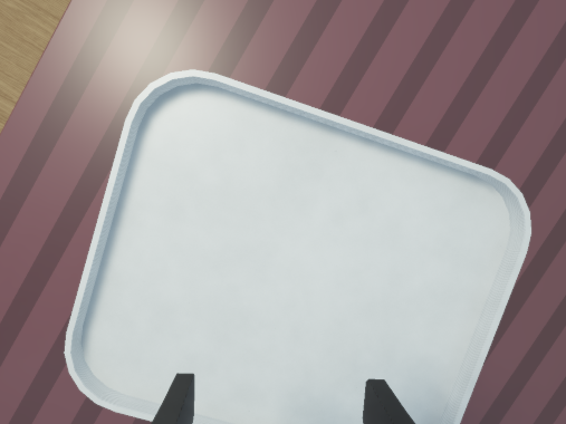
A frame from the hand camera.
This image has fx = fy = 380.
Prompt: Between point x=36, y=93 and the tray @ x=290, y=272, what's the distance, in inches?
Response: About 9 inches

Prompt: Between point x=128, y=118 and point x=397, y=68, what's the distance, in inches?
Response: About 8 inches

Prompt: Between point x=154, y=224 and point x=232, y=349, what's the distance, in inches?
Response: About 4 inches

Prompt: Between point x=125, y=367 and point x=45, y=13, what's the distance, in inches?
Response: About 41 inches

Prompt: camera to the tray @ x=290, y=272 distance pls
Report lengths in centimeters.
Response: About 29 centimeters

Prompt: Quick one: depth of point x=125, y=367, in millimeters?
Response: About 285 millimeters

